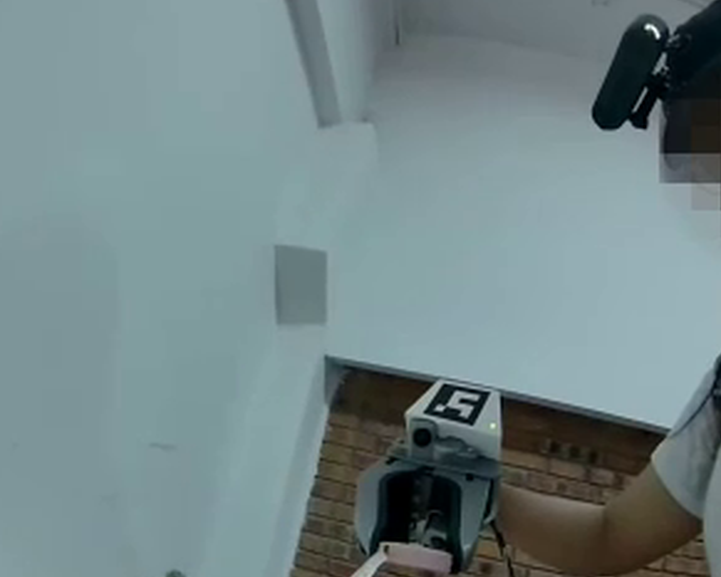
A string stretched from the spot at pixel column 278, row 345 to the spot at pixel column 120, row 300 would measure 55.8 cm.
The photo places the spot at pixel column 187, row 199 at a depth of 60.5 cm.
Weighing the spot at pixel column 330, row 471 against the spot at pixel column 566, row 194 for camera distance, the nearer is the spot at pixel column 330, row 471.
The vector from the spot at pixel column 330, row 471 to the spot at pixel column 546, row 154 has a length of 128.2 cm.
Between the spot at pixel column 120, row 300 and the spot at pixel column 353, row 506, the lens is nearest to the spot at pixel column 120, row 300.
